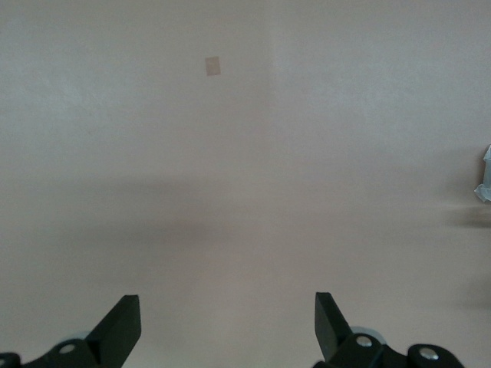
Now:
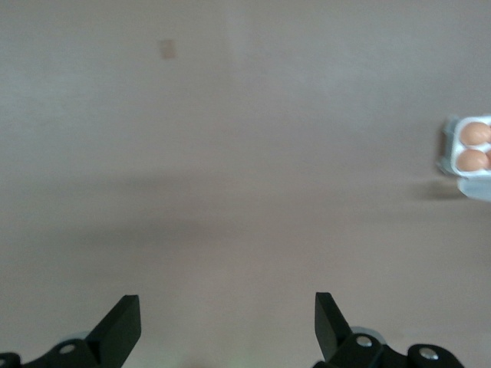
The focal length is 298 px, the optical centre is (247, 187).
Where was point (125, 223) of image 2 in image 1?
[159, 232]
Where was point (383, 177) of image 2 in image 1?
[419, 201]
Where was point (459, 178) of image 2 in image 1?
out of view
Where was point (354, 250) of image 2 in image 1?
[384, 273]
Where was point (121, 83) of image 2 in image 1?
[166, 96]
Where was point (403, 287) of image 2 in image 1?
[433, 315]
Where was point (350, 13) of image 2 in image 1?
[395, 38]
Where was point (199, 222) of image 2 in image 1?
[231, 235]
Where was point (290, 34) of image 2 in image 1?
[333, 57]
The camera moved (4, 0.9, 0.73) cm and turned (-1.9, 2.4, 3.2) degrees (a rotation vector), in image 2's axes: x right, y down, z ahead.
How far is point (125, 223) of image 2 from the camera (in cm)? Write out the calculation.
Match in image 1: (159, 232)
Lens distortion: small
With the camera's turn undone = (159, 232) rotated by (1.9, -2.4, -3.2) degrees = (148, 228)
Disparity in x = 148 − 125 = 23 px
Pixels from centre = 148 − 247 = -99 px
Depth = (focal length × move right − pixels from centre × move ahead) / disparity = (298 × 4 − (-99) × 0.73) / 23 = (1192 − (-72.27)) / 23 = 1264.27 / 23 = 55.0 cm
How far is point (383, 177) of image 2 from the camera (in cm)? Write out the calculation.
Match in image 1: (419, 201)
Lens distortion: small
With the camera's turn undone = (419, 201) rotated by (1.9, -2.4, -3.2) degrees = (403, 182)
Disparity in x = 403 − 383 = 20 px
Pixels from centre = 403 − 247 = 156 px
Depth = (focal length × move right − pixels from centre × move ahead) / disparity = (298 × 4 − 156 × 0.73) / 20 = (1192 − 113.88) / 20 = 1078.12 / 20 = 53.9 cm
